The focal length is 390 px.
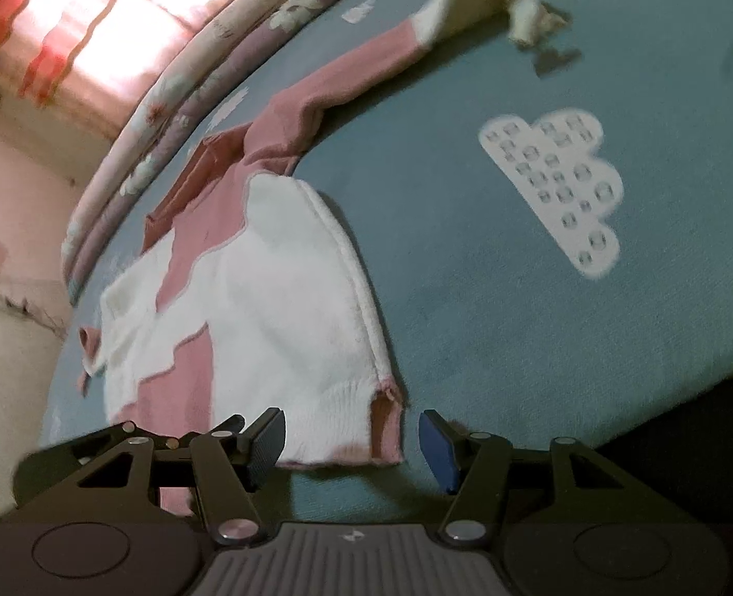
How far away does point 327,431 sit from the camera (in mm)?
182

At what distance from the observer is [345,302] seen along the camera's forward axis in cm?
21.7

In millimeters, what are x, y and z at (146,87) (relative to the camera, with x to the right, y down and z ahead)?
(-1456, -1462, 2009)

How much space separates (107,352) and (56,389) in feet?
2.204

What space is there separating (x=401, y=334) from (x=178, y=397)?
8.39 inches

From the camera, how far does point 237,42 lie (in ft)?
2.741

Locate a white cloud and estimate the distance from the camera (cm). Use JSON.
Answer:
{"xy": [557, 191], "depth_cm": 17.0}

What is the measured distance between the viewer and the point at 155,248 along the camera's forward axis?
561 millimetres

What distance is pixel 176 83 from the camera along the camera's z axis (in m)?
0.876

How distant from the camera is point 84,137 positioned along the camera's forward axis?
209.3 cm

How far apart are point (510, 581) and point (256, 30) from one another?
3.684 ft

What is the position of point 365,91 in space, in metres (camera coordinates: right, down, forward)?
(0.001, -0.207, 0.347)

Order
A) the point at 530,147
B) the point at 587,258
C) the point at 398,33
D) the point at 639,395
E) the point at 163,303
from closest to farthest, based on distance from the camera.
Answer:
the point at 639,395 → the point at 587,258 → the point at 530,147 → the point at 398,33 → the point at 163,303

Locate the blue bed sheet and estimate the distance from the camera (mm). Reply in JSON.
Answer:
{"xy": [469, 283], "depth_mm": 181}

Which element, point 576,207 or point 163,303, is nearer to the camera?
point 576,207

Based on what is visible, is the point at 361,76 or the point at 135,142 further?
the point at 135,142

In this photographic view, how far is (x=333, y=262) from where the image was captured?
0.240m

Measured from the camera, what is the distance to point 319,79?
13.04 inches

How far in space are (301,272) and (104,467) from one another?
0.197 meters
